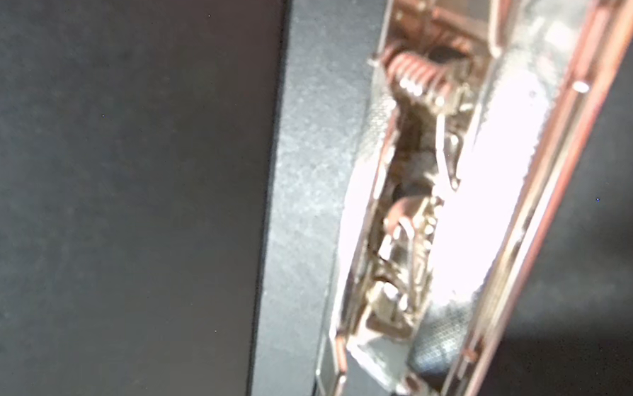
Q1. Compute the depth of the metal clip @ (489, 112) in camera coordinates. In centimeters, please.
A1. Around 7 centimeters.

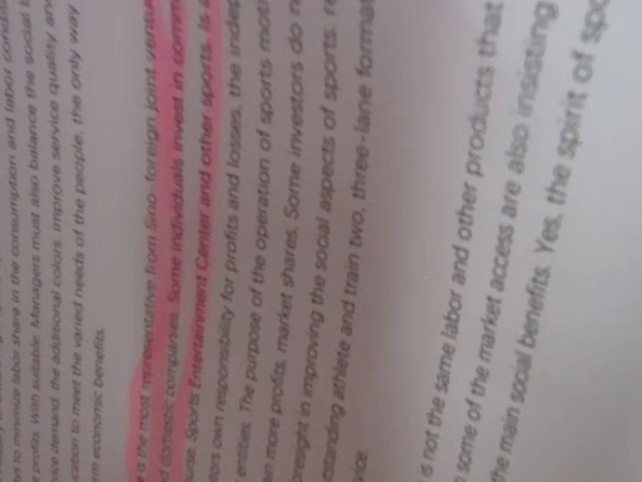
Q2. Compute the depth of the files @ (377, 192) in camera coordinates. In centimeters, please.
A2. Around 10 centimeters.

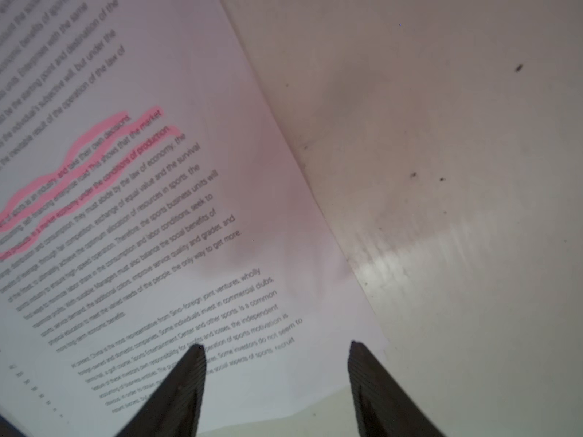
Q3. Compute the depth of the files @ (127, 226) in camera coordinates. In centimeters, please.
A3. Around 12 centimeters.

